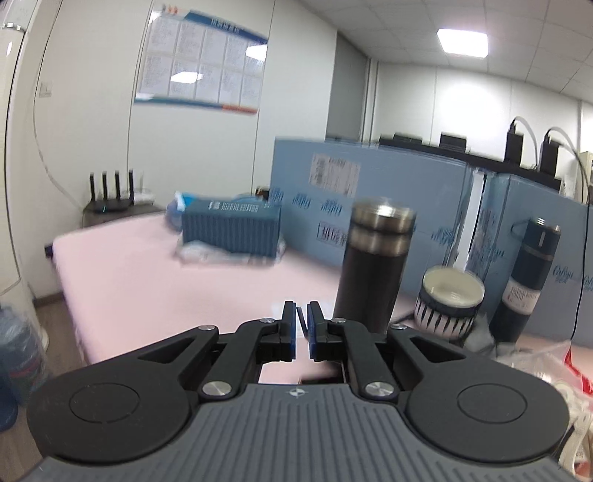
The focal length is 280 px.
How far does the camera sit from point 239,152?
2.35m
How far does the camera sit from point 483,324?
0.38m
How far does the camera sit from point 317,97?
2.97m
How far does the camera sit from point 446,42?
2.39m
